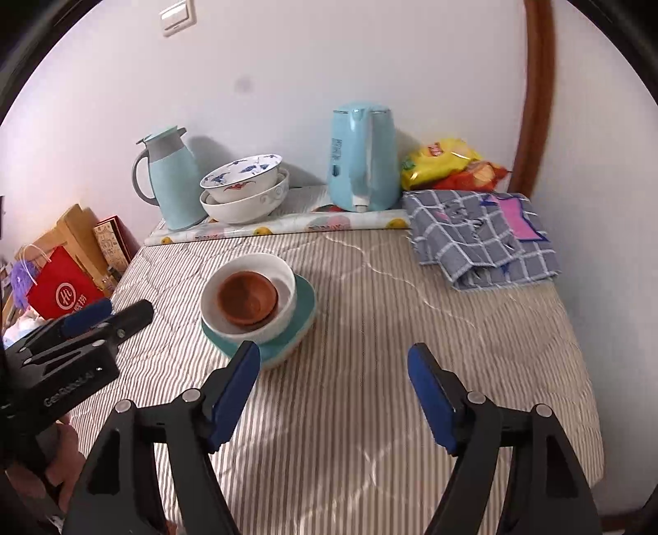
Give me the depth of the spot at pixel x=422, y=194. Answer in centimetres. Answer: 40.2 centimetres
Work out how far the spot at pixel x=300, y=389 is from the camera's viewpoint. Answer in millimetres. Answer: 275 millimetres
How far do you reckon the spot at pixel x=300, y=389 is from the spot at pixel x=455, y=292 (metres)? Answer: 0.256 metres
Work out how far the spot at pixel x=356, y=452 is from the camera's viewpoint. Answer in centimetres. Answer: 22.3 centimetres
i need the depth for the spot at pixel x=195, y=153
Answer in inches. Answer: 20.5 inches
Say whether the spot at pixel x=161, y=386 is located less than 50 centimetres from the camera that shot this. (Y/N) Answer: Y
